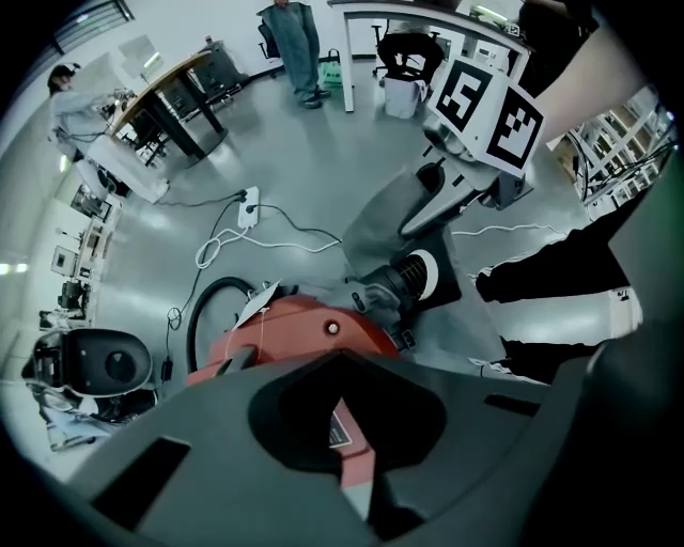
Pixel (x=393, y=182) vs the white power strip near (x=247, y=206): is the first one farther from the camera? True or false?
False.

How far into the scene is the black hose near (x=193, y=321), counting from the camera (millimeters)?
I'd estimate 531 mm.

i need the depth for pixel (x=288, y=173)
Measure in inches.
About 28.3 in from the camera.

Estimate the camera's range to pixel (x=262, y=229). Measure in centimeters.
63.8 cm, roughly.

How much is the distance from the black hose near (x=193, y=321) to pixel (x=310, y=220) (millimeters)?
Around 656 mm.

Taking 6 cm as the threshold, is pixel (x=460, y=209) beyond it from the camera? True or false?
True.

